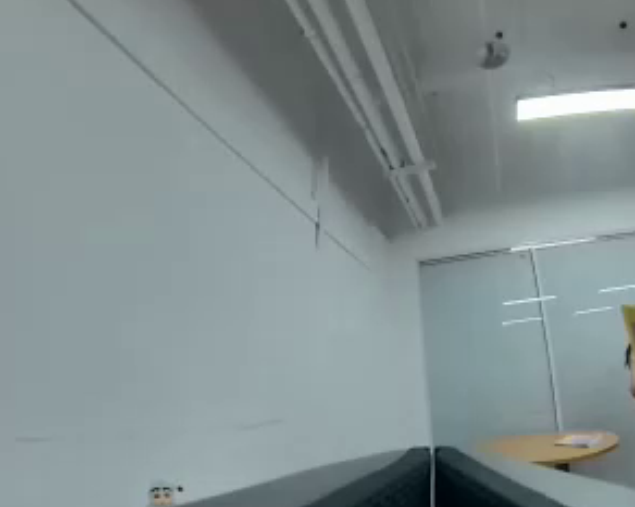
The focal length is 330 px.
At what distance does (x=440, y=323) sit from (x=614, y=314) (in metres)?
1.529

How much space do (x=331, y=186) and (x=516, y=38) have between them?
6.366 ft

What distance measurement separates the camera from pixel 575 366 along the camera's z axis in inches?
76.09

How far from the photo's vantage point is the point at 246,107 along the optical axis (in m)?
1.613

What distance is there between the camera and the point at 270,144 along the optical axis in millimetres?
1750

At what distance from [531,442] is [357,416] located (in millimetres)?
1207

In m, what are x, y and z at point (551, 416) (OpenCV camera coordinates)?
(1.743, 1.277, 1.890)

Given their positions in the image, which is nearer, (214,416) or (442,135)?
(214,416)

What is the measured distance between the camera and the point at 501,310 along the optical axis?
242.0cm

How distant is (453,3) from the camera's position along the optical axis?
2092mm

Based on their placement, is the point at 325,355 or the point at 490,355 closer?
the point at 325,355

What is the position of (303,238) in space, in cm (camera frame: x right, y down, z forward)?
(-7.8, -8.3, 185.9)

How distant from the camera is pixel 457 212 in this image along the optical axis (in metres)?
2.945

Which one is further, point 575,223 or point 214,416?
point 575,223

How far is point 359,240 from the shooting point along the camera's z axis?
2.541 meters

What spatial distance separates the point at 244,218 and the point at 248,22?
110.9 centimetres

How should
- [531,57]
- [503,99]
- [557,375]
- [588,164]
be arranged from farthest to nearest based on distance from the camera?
[503,99]
[588,164]
[531,57]
[557,375]

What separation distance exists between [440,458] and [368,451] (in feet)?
7.257

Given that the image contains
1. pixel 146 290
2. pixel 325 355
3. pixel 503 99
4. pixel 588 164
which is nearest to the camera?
pixel 146 290

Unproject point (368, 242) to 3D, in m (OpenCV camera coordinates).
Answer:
(0.413, -0.094, 2.716)

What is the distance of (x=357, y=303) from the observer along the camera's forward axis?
2288 mm

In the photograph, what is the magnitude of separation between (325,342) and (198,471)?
984 millimetres

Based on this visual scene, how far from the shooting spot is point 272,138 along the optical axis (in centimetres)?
177.7
